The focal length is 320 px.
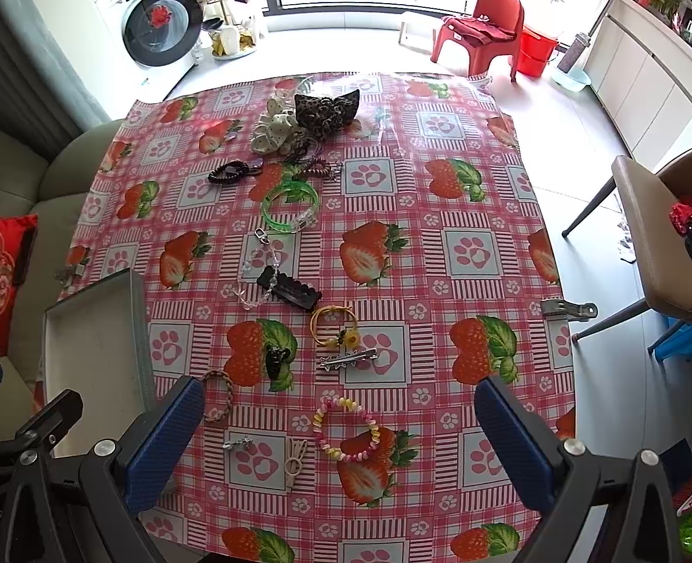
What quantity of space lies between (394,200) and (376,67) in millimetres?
1514

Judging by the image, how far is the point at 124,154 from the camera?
508mm

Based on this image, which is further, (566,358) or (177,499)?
(566,358)

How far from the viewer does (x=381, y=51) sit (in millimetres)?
1573

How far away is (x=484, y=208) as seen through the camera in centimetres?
40.9

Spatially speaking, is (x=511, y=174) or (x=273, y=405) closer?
(x=273, y=405)

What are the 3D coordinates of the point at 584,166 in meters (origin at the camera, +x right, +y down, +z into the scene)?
(1.163, -0.565, 1.169)

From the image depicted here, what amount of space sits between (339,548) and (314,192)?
43.2cm

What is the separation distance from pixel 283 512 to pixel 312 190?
1.301 ft

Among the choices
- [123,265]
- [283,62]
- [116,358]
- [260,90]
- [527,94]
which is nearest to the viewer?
[116,358]

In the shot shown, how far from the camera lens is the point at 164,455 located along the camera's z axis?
0.078m

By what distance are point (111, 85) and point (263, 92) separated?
3.149 feet

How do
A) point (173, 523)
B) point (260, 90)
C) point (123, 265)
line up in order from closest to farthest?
point (173, 523) < point (123, 265) < point (260, 90)

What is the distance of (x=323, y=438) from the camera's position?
0.305 meters

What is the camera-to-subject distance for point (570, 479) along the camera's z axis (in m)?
0.053

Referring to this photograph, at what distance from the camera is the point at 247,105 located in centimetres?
52.7

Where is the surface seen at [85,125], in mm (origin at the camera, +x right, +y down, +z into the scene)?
(-865, -530, 704)

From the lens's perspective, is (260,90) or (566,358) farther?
(260,90)

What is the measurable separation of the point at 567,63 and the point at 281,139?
6.925 ft

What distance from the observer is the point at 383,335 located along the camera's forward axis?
0.348 meters

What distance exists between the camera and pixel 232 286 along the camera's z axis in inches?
14.95

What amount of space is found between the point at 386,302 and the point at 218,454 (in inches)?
10.31

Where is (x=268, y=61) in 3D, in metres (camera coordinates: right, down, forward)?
(-0.464, -1.354, 1.593)
